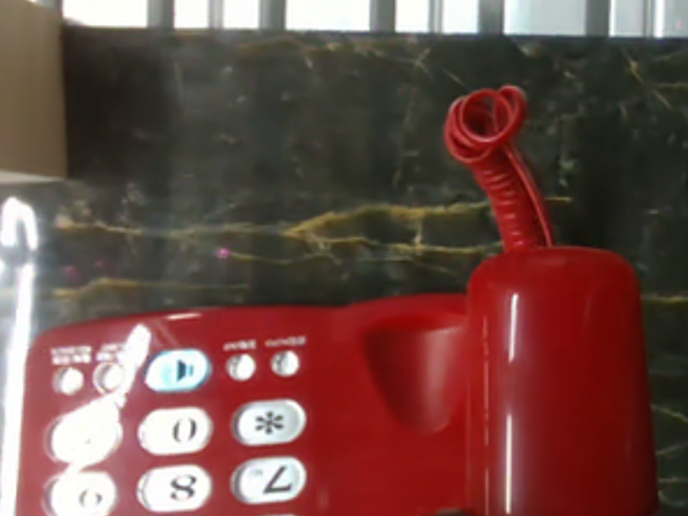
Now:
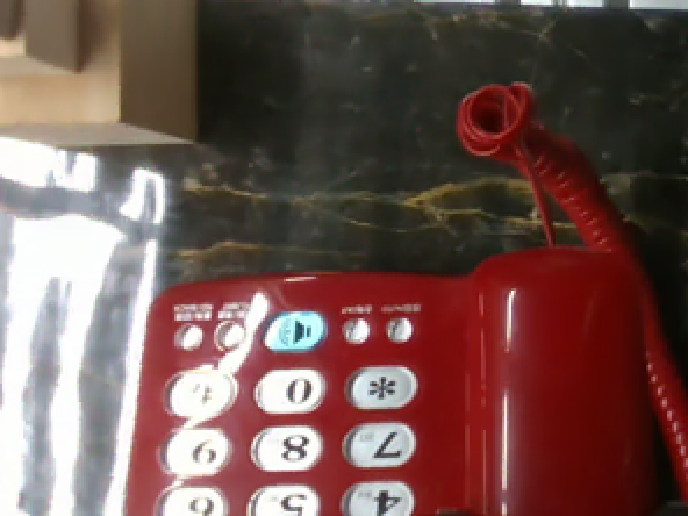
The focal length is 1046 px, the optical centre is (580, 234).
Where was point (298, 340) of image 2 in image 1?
[181, 379]
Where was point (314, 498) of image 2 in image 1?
out of view
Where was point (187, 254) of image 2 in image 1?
[62, 293]
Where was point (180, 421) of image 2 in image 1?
[63, 466]
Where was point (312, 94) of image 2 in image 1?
[186, 126]
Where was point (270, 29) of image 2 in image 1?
[139, 61]
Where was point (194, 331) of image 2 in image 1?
[72, 374]
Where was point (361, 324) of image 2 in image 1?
[245, 359]
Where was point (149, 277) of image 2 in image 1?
[25, 319]
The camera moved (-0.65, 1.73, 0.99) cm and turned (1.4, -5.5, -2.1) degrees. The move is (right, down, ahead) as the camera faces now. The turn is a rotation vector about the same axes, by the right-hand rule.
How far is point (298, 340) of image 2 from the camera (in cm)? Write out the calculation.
Same point in image 1: (181, 379)
Lens distortion: small
Corrected for the turn = (181, 379) rotated by (-1.4, 5.5, 2.1) degrees = (286, 388)
Parallax in y = 388 - 340 = 48 px
Pixels from centre = 388 - 234 = 154 px
Depth = (focal length * move down - pixels from centre * move ahead) / parallax = (1046 * 1.73 - 154 * 0.99) / 48 = (1809.58 - 152.46) / 48 = 1657.12 / 48 = 34.5 cm
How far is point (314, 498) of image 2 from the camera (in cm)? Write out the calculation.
Same point in image 1: out of view, so can't triangulate
Depth: about 33.8 cm
